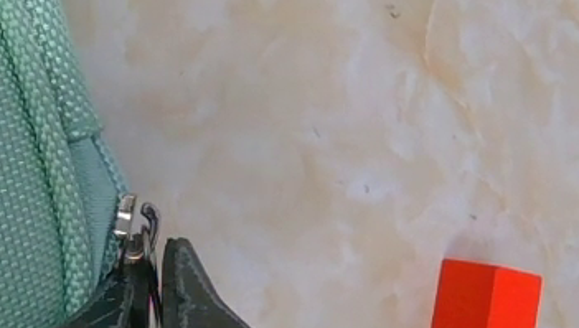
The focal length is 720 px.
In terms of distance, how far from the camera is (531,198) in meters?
0.312

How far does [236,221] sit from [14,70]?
3.89 inches

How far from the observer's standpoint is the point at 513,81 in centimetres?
30.5

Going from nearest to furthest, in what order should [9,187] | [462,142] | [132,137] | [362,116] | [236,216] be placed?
1. [9,187]
2. [132,137]
3. [236,216]
4. [362,116]
5. [462,142]

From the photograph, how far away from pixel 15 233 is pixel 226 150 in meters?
0.089

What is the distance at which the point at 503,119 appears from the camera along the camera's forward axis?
0.302 meters

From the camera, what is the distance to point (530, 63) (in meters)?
0.311

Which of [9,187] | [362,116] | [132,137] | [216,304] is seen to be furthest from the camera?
[362,116]

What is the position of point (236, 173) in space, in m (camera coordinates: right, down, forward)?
(-0.018, 0.003, 0.230)

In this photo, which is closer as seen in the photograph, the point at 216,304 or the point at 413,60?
the point at 216,304

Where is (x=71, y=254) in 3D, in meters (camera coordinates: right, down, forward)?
(-0.049, 0.021, 0.157)

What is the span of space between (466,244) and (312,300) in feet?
0.244

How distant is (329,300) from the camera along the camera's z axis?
0.826 ft

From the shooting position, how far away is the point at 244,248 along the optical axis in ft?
0.762

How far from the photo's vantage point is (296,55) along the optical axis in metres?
0.244

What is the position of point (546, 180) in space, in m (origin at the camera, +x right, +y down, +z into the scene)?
(0.105, 0.007, 0.317)

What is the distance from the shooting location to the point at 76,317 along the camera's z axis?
0.097m

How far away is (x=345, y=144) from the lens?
25.6 centimetres

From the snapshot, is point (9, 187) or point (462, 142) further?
point (462, 142)

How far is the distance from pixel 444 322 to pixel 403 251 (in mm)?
31

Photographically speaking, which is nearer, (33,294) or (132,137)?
(33,294)

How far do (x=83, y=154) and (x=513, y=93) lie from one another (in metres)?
0.201

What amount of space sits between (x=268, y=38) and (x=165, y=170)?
0.057 meters
